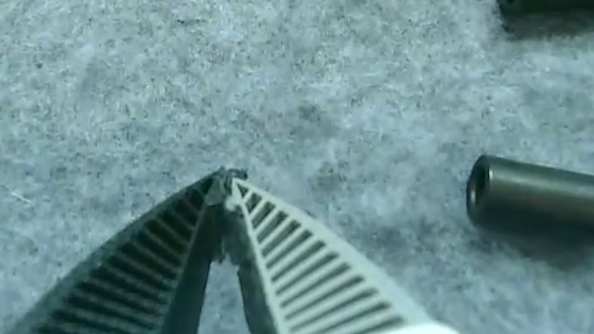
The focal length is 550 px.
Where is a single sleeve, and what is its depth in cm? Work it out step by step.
Location: (545, 199)
Edges: (541, 234), (554, 167)
Span in pixels = sqrt((554 - 541)^2 + (234 - 167)^2) = 68 px
Actual span: about 1.7 cm
Distance from the camera = focal length * actual span / span in pixels = 550 * 1.7 / 68 = 13.8 cm
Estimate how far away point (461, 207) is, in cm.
15.2
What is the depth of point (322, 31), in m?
0.17
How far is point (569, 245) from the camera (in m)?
0.15
